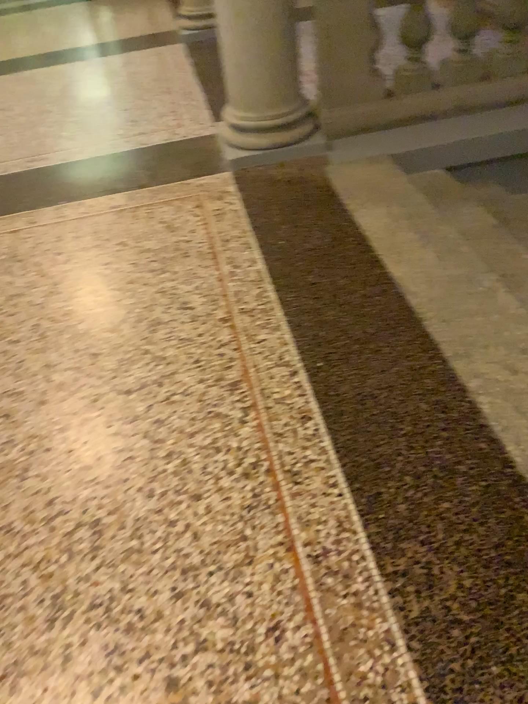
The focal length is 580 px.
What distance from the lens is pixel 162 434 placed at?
1809 mm

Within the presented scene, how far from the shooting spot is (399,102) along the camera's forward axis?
10.7 feet

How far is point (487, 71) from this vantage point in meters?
3.26

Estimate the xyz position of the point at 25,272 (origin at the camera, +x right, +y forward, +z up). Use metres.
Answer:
(-1.08, 2.63, 0.33)

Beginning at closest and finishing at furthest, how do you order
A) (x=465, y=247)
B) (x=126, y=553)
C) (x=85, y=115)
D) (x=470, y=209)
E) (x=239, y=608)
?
1. (x=239, y=608)
2. (x=126, y=553)
3. (x=465, y=247)
4. (x=470, y=209)
5. (x=85, y=115)

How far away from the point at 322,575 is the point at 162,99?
381cm

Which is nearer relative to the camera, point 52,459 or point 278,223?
point 52,459

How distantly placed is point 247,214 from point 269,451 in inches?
55.7

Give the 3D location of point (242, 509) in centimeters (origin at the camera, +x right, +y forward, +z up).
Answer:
(-6, 158, -45)

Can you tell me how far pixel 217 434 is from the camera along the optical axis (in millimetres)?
1785

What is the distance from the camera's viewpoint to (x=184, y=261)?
254cm

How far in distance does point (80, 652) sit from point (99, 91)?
432cm

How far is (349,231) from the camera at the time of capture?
8.44ft

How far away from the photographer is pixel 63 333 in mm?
2258

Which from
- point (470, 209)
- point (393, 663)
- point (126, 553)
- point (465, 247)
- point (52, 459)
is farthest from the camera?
point (470, 209)

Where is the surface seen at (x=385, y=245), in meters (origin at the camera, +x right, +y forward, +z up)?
(0.52, 2.46, 0.42)

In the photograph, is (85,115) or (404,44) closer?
(404,44)

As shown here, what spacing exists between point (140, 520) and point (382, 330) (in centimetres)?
103

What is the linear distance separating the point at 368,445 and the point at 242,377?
1.63 feet

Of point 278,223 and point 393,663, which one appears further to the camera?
point 278,223

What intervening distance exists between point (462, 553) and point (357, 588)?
27 centimetres

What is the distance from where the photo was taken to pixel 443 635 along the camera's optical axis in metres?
1.28

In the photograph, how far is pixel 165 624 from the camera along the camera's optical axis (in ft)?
4.48
